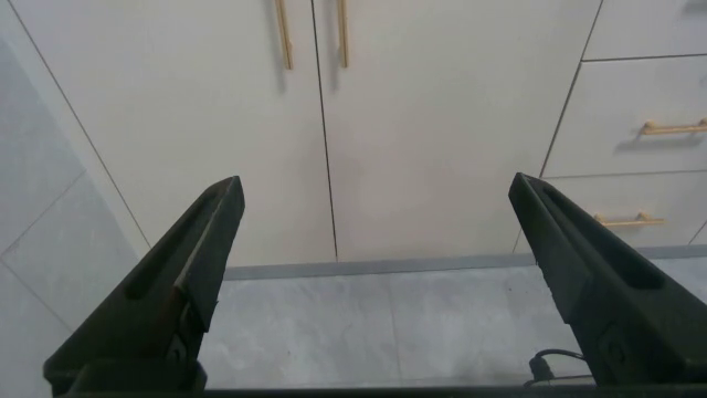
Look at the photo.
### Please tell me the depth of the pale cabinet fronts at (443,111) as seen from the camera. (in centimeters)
About 60.1 cm

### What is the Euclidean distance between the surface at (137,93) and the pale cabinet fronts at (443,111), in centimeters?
About 48.9 cm

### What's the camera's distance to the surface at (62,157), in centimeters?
About 59.7 cm

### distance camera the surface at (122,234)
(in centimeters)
About 74.5 cm

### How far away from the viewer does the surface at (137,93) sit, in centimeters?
About 55.8 cm

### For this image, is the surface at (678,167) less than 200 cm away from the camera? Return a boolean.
True

